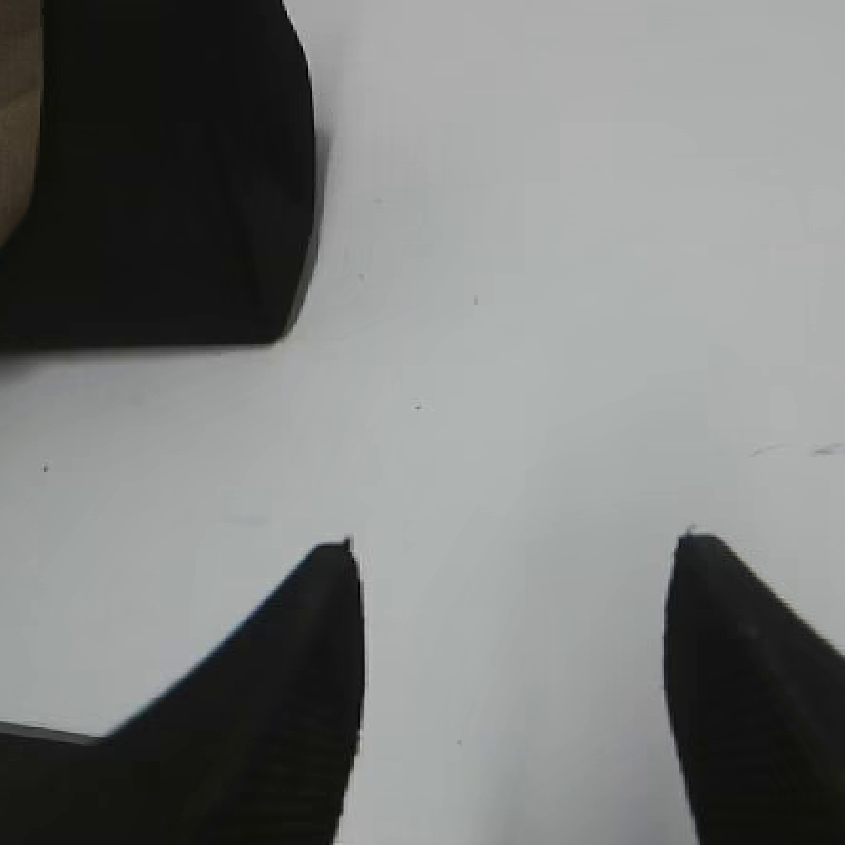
Work out how far the gripper fingertips are from the black bag at (164,233). Answer in centimeters. Answer in JSON.
=> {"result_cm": 30.1}
